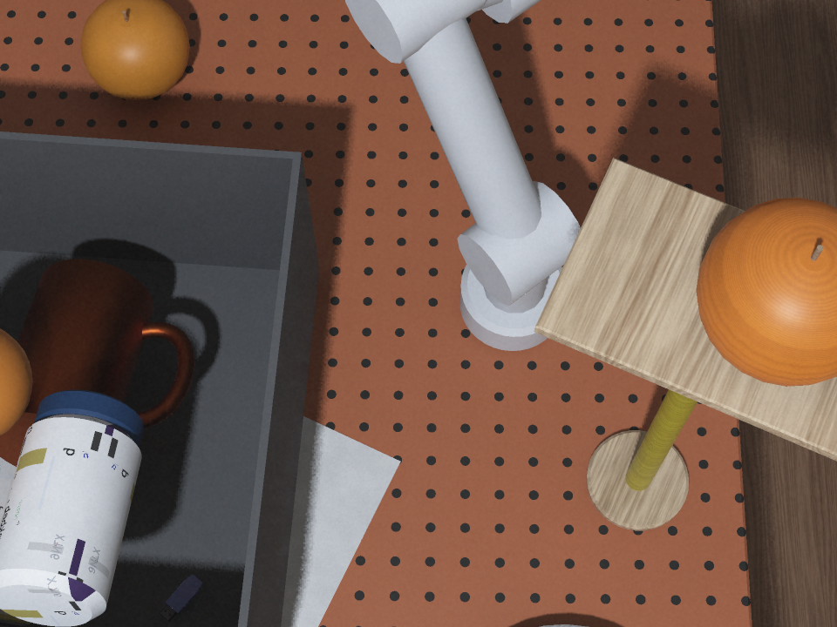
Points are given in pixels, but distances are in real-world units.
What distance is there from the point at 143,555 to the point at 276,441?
162mm

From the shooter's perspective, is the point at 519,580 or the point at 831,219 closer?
the point at 831,219

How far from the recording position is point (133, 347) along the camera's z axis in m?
0.906

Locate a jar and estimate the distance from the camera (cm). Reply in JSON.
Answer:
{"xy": [69, 509], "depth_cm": 76.8}

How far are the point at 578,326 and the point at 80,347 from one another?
33.7 centimetres

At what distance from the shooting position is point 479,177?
2.799 ft

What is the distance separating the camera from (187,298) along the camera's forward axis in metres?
0.999

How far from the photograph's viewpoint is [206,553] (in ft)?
3.079

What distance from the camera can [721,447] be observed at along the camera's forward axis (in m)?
0.967

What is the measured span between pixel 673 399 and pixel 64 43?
0.534 metres

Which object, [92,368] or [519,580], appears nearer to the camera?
[92,368]

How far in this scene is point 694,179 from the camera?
40.74 inches

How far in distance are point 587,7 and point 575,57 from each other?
0.043 m

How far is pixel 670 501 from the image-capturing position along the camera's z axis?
946 mm

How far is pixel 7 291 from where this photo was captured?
3.283 feet

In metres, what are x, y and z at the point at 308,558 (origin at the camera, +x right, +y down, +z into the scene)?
(-0.068, 0.152, 0.941)

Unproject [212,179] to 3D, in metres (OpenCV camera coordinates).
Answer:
(-0.120, -0.078, 0.884)

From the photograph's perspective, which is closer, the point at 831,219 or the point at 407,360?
the point at 831,219
